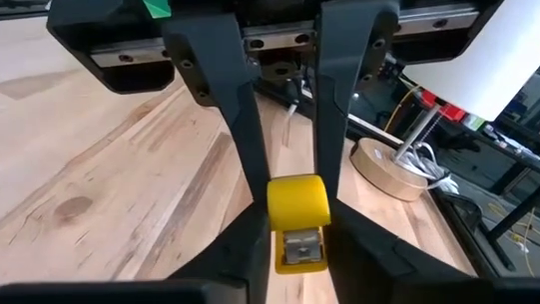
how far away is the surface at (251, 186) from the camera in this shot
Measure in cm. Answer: 11.8
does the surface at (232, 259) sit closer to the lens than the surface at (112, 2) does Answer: Yes.
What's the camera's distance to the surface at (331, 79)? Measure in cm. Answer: 12.3
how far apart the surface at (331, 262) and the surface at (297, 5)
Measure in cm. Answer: 10.3
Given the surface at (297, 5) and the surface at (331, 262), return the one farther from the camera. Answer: surface at (297, 5)
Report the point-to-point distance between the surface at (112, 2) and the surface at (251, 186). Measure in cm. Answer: 9.0
